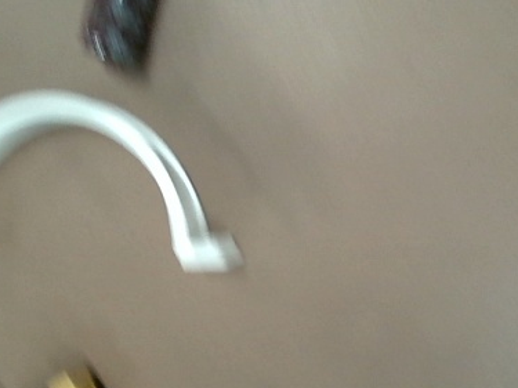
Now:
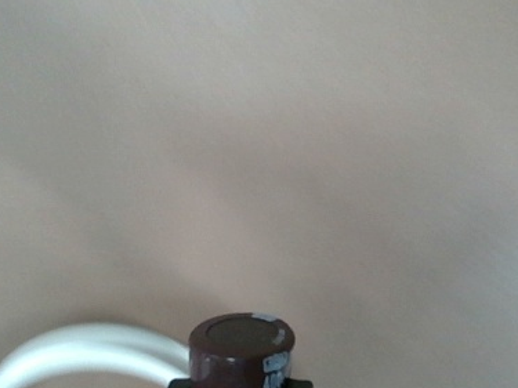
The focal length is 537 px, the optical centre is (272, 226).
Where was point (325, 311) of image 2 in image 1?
[297, 133]
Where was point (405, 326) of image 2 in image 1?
[371, 167]
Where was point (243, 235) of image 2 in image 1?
[239, 41]
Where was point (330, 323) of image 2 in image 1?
[299, 148]
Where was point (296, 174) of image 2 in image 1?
out of view
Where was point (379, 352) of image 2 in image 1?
[340, 190]
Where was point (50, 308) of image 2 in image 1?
[56, 80]
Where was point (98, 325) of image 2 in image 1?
[92, 102]
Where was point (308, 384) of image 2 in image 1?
on the gripper
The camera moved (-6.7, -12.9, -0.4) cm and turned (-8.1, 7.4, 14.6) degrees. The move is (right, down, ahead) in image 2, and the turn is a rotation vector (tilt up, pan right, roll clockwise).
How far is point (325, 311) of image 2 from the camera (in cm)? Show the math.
In image 1: (297, 133)
Lens distortion: small
Without the rotation = (297, 133) rotated by (8.1, -7.4, -14.6) degrees = (193, 58)
Shift in y = 58 − 311 = -253 px
Pixels from centre = 58 − 226 = -168 px
Depth = (focal length × move down − pixels from centre × move ahead) ÷ shift = (537 × (-12.9) − (-168) × (-0.4)) ÷ (-253) = (-6927.3 − 67.2) ÷ (-253) = -6994.5 ÷ (-253) = 27.6 cm
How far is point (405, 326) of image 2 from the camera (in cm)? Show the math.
In image 1: (371, 167)
Lens distortion: small
Without the rotation = (371, 167) rotated by (8.1, -7.4, -14.6) degrees = (275, 76)
Shift in y = 76 − 326 = -250 px
Pixels from centre = 76 − 226 = -150 px
Depth = (focal length × move down − pixels from centre × move ahead) ÷ shift = (537 × (-12.9) − (-150) × (-0.4)) ÷ (-250) = (-6927.3 − 60) ÷ (-250) = -6987.3 ÷ (-250) = 27.9 cm
